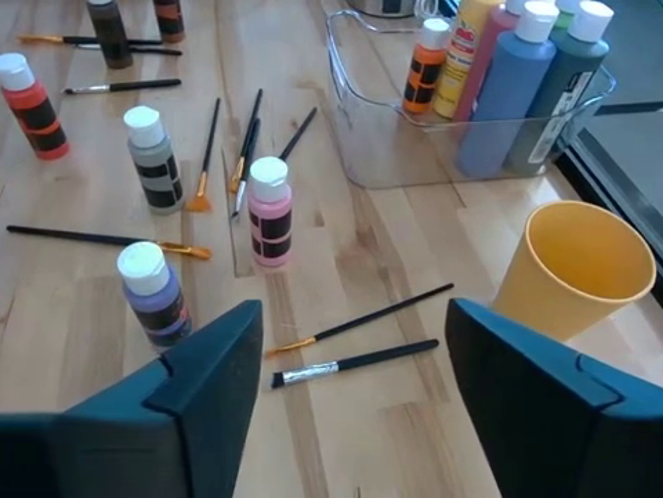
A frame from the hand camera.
To move the purple bottle @ (151, 285) away from the middle of the image, do I slide it right or left?
Left
Which direction, left or right, is a sideways-moving arm going if it passes over the red bottle @ (25, 91) before the purple bottle @ (151, 285)?
Right
Viewing this photo on a small screen that starts at the top and scrolls down, which of the purple bottle @ (151, 285) or the pink bottle @ (271, 201) comes into view last?
The purple bottle
From which side should air be blown at the red bottle @ (25, 91) to move it toward the photo's middle, right or left?
Left
Looking at a transparency of this image from the side where it reads correctly, is the grey-labelled bottle @ (151, 151) to the right or left?
Left
